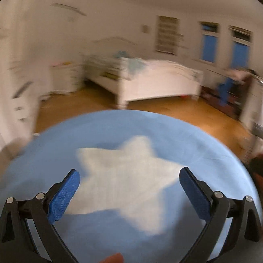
Question: Distance of the white bed @ (152, 84) relative to the light blue cloth @ (99, 133)? Tell me briefly.
Answer: Straight line: 1.596 m.

Question: Distance of the point at (90, 150) relative to the white star @ (130, 174)? Tell me briefly.
Answer: Straight line: 0.098 m.

Question: Distance of the point at (190, 187) relative to the point at (143, 187)? Tell me briefly.
Answer: Straight line: 0.128 m.

Question: Distance of the point at (146, 206) relative to the point at (96, 37)? Tell me briefly.
Answer: Straight line: 3.625 m.

Question: Distance of the point at (148, 211) relative to the point at (199, 138)? Tell me briefly.
Answer: Straight line: 0.244 m.

Question: What depth does the camera see the white bed @ (152, 84) at? Tell me briefly.
Answer: Maybe 1.693 m.

Question: Guess how far the point at (96, 37) is from the lens. Tell me briefly.
Answer: It's 2.505 m away.

Question: From where this photo was taken, how far away is the white star @ (130, 174)? Tell me briefly.
Answer: 0.218 m or so.

